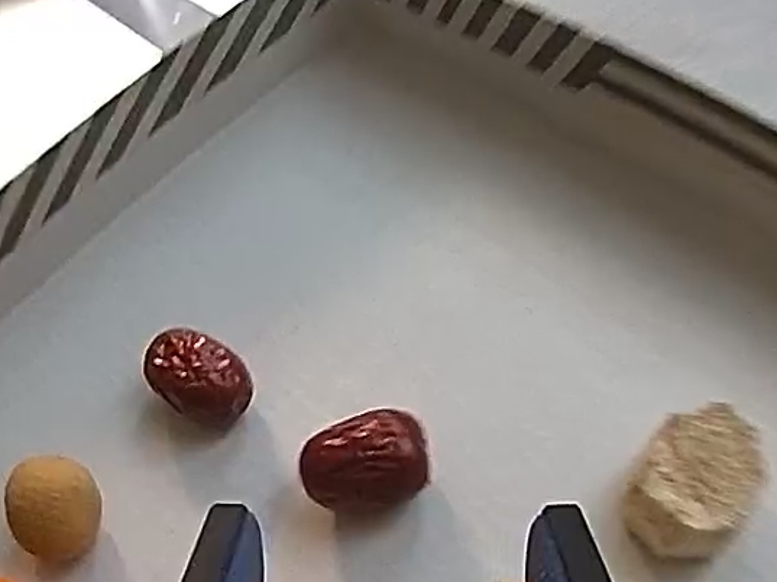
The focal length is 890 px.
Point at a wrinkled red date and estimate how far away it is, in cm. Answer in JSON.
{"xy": [368, 459], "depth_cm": 18.2}
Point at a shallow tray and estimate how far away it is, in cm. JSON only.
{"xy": [424, 199], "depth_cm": 23.8}
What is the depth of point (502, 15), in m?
0.230
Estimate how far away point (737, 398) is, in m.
0.188
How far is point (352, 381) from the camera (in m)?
0.212
